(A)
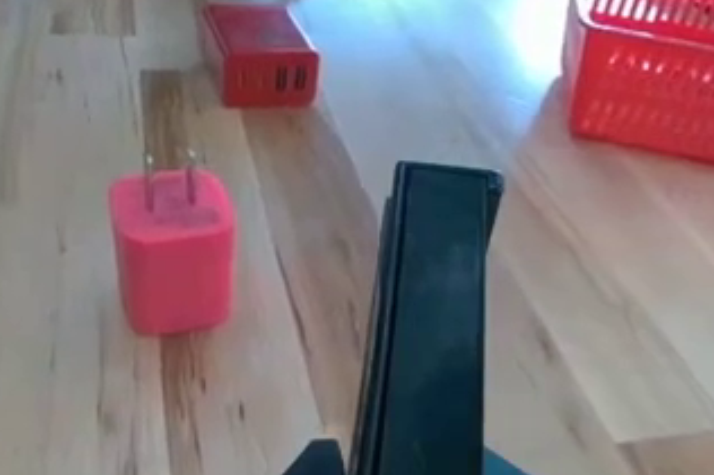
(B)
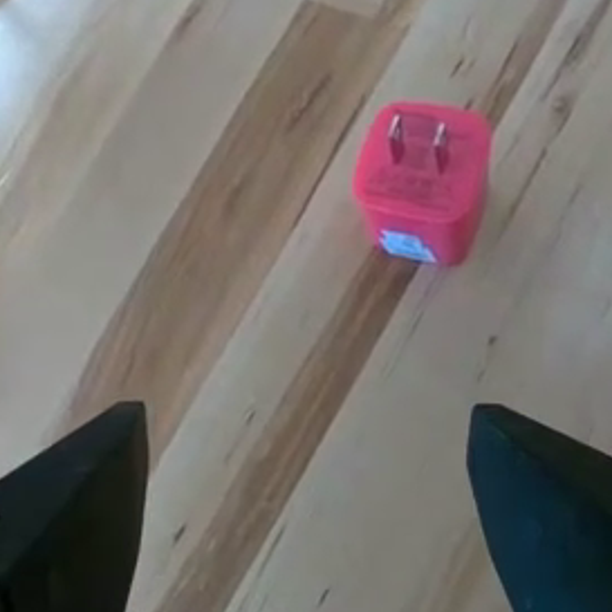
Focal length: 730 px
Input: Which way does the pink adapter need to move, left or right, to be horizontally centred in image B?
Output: left
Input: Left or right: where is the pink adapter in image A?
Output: left
